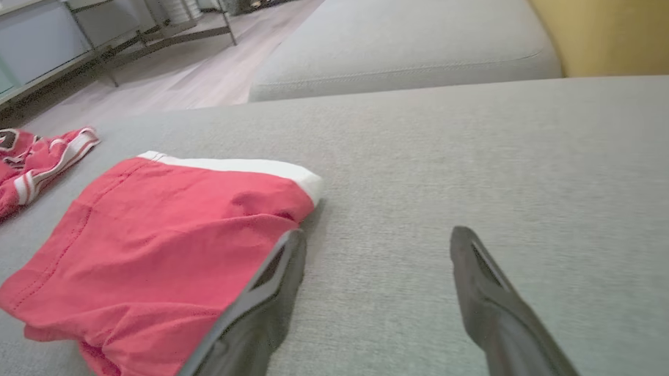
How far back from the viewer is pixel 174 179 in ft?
0.897

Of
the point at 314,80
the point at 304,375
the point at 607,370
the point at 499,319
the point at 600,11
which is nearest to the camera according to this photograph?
the point at 499,319

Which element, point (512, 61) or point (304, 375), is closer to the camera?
point (304, 375)

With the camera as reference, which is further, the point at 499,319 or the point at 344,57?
the point at 344,57

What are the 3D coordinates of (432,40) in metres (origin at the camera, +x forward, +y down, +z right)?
(0.613, -0.250, 0.166)

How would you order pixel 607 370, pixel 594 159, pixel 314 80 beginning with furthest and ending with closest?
1. pixel 314 80
2. pixel 594 159
3. pixel 607 370

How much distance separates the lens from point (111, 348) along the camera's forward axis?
0.591 ft

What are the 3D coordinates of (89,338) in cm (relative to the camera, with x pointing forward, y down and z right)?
(18.6, 7.6, -12.3)

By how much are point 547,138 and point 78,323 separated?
13.17 inches

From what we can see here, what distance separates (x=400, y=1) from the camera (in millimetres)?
806

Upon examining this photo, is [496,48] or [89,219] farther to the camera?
[496,48]

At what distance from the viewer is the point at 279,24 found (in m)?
2.600

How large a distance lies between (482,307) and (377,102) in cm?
35.9

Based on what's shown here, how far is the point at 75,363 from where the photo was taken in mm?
236

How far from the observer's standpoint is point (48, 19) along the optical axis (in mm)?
2195

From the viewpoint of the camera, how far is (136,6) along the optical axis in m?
2.739

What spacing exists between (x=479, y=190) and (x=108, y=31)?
292.9 cm

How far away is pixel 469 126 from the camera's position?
1.050 ft

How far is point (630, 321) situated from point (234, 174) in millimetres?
253

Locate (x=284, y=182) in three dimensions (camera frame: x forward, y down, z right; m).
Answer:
(0.252, -0.004, -0.033)

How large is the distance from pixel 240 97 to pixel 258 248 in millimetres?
1529

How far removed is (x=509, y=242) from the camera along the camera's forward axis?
0.685 feet

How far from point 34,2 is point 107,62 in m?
0.602
